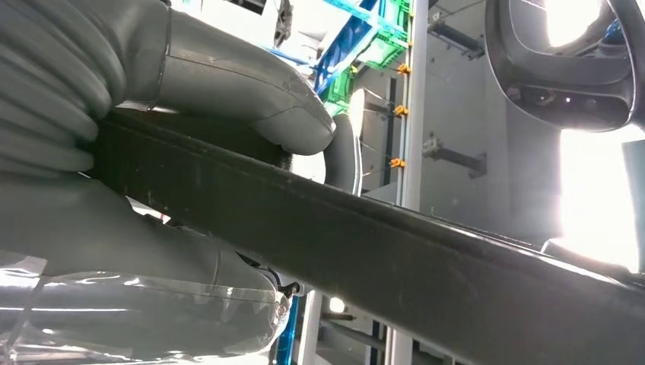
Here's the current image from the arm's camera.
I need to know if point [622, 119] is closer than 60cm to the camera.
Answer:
Yep.
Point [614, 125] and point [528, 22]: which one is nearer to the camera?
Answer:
point [614, 125]
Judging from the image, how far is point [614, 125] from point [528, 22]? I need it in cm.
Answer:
12.5
